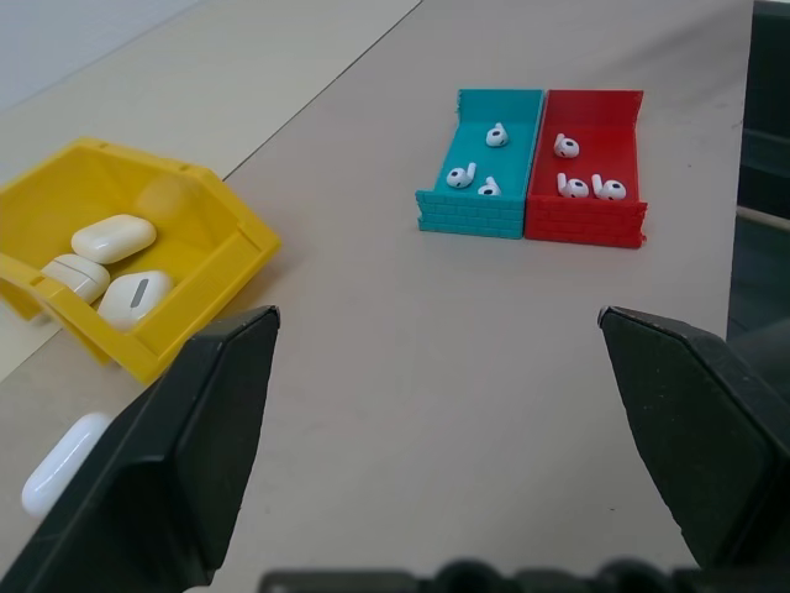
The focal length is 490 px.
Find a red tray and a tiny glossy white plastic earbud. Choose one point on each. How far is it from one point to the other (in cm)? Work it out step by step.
Red tray: at (599, 117), depth: about 38.2 cm
Tiny glossy white plastic earbud: at (615, 188), depth: about 31.7 cm
Difference across the image: about 7.3 cm
Depth difference = 38.2 - 31.7 = 6.5 cm
Straight-line distance = sqrt(difference across the image^2 + depth difference^2) = sqrt(7.3^2 + 6.5^2) = 9.8 cm
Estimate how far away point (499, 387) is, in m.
0.245
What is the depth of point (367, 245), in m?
0.328
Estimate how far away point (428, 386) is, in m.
0.251
